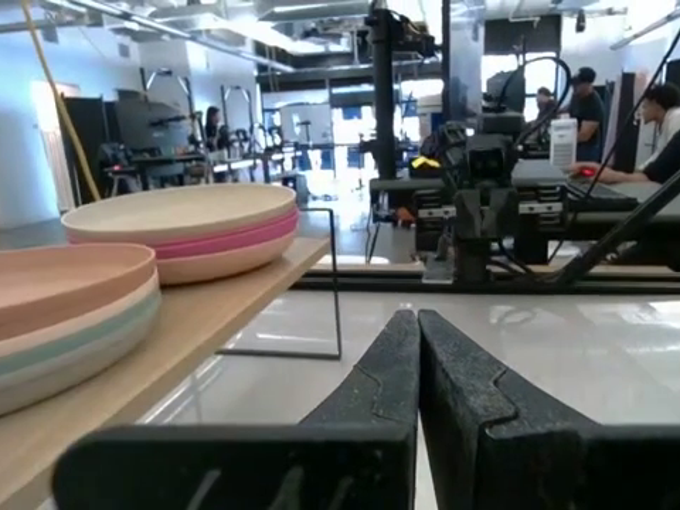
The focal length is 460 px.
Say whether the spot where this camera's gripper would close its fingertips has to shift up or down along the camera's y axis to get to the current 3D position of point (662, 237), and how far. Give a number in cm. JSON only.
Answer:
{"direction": "up", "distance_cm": 5.4}

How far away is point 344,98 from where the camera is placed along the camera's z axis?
4.682 m

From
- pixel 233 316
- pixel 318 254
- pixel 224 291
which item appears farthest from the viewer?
pixel 318 254

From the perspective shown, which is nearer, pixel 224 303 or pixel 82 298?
pixel 82 298

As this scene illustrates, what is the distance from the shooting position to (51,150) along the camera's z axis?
5.326 metres

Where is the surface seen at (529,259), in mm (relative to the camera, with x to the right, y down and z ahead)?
(422, 11, 992)

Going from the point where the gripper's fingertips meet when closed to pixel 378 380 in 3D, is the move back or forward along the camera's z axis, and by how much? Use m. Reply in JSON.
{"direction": "back", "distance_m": 0.038}

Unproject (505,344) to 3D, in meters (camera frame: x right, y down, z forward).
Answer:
(0.200, 0.109, 0.539)

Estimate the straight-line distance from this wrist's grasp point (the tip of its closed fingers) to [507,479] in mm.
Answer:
59

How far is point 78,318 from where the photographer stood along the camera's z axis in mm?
215

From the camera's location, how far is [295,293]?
0.774 m

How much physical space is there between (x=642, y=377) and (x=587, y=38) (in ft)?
16.715

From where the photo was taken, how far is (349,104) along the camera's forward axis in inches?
183.90

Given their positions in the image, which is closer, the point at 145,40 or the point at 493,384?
the point at 493,384

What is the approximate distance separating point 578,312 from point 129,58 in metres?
5.413

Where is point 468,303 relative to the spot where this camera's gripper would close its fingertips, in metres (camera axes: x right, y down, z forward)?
(0.174, 0.053, 0.569)

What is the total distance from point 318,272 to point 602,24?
16.431ft

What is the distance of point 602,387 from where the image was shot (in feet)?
1.419

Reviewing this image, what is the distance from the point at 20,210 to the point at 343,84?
12.477ft

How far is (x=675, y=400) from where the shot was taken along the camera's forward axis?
401mm

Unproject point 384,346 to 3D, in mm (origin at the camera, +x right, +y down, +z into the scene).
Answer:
(8, 17, 84)

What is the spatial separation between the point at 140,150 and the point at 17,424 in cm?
412.8

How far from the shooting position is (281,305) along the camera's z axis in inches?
28.57

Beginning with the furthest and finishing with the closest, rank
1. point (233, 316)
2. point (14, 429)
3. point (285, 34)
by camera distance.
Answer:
point (285, 34) → point (233, 316) → point (14, 429)

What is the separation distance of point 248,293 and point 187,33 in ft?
16.925

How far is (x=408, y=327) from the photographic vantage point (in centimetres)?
9.3

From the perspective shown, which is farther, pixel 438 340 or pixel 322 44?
pixel 322 44
